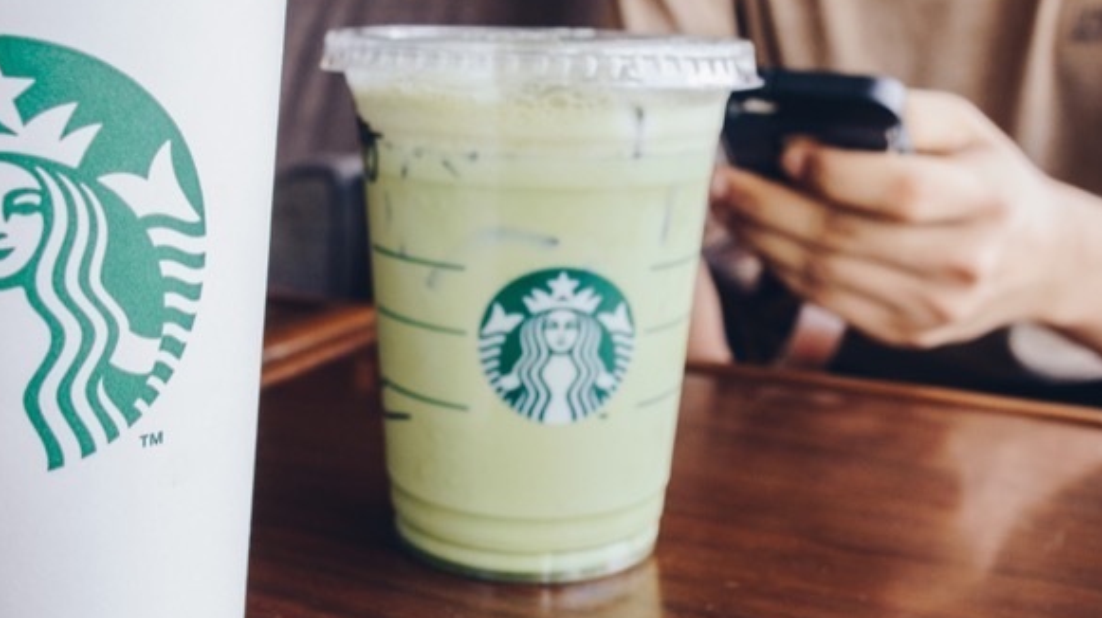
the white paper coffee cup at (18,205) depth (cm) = 25.0
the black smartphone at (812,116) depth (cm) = 49.1
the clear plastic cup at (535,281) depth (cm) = 36.3
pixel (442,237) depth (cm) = 36.8
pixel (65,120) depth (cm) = 25.1
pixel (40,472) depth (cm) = 25.8
